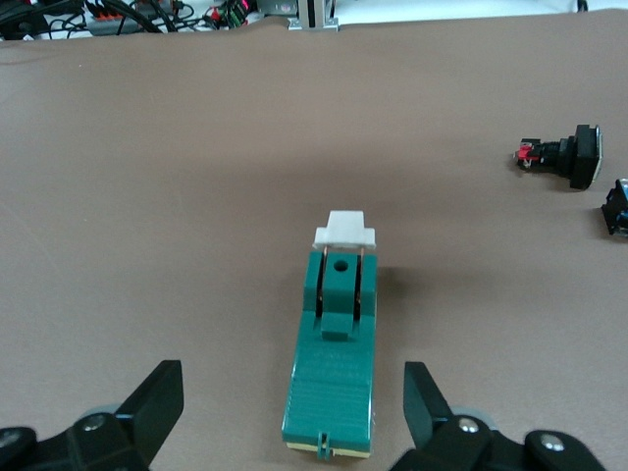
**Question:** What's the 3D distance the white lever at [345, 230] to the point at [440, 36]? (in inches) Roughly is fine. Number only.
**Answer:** 18

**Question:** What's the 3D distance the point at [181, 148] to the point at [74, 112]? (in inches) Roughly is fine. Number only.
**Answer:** 7

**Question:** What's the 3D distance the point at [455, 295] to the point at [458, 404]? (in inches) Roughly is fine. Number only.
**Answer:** 3

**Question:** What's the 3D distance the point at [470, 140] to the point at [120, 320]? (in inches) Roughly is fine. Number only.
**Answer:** 14

